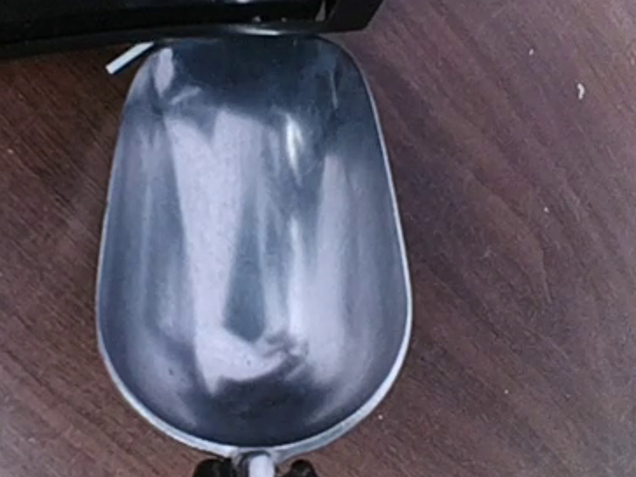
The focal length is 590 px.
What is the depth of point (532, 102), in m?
0.205
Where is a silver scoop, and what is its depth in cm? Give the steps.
Position in the image: (255, 303)
Endpoints: (98, 313), (409, 313)
Span in pixels = 409 - 98 = 311 px
True span ≈ 5.8 cm
Distance = focal length × true span / span in pixels = 590 × 5.8 / 311 = 11.0 cm
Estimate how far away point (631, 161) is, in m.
0.226
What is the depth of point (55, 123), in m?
0.150
